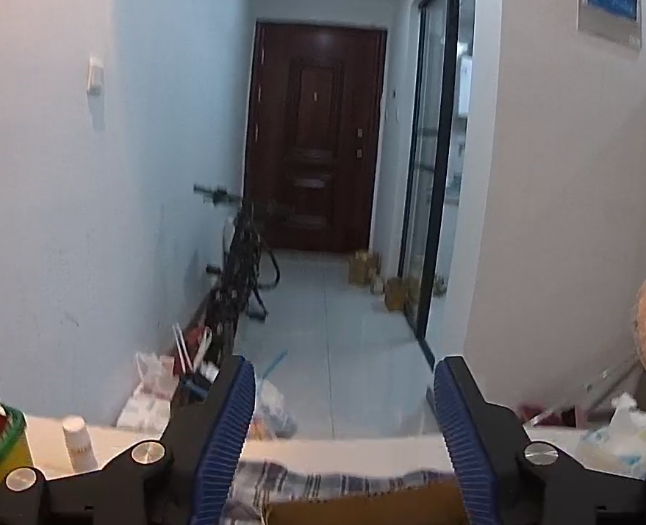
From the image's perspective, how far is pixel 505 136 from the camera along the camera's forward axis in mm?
1399

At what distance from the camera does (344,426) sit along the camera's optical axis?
178.4 cm

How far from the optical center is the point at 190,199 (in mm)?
2330

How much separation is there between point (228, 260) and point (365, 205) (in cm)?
224.6

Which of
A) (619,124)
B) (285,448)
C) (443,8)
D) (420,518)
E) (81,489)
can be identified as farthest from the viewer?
(443,8)

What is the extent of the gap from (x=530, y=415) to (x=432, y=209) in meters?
1.30

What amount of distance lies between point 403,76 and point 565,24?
204.6cm

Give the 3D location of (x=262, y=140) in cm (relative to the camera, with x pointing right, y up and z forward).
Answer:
(-55.0, 109.4, 396.4)

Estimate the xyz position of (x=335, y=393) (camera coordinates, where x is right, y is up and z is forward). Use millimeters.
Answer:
(55, -604, 2036)

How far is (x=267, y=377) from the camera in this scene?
211.7 cm

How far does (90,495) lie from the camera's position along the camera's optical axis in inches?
2.55

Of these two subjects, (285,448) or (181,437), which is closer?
(181,437)

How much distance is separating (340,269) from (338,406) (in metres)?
2.05

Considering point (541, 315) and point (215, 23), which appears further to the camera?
point (215, 23)

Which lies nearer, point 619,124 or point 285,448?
point 285,448

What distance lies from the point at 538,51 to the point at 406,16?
212.4 centimetres

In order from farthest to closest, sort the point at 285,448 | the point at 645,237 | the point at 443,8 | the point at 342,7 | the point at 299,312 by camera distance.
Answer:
1. the point at 342,7
2. the point at 299,312
3. the point at 443,8
4. the point at 645,237
5. the point at 285,448

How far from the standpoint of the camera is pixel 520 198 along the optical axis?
145.4cm

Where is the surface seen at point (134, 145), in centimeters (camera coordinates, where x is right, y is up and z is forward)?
(-68.6, 41.9, 150.4)

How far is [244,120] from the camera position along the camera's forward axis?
3.73m

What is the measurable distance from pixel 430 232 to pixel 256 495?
224.2 centimetres

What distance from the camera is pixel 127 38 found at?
50.12 inches

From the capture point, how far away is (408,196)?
311.2 cm
